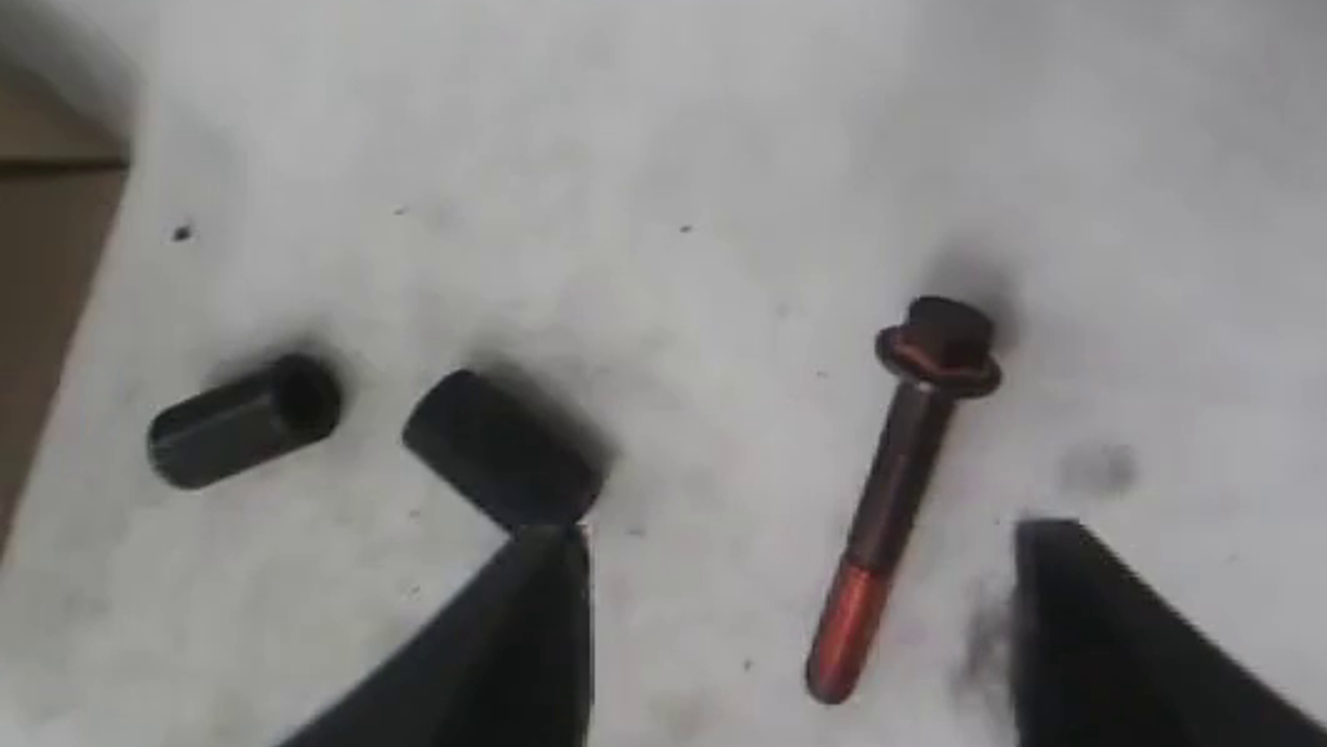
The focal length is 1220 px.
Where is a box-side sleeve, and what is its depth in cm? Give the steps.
Location: (243, 418)
Edge pixels: (227, 380), (263, 462)
Size in pixels = √((263 - 227)² + (462 - 380)²) = 90 px
True size ≈ 1.7 cm
Depth = focal length × true size / size in pixels = 1220 × 1.7 / 90 = 23.0 cm
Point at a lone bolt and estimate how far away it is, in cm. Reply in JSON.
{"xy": [908, 488], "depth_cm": 19.1}
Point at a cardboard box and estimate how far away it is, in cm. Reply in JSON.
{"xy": [38, 298], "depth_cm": 25.0}
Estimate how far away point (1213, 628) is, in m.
0.195
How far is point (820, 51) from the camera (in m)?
0.198
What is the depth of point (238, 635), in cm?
25.8
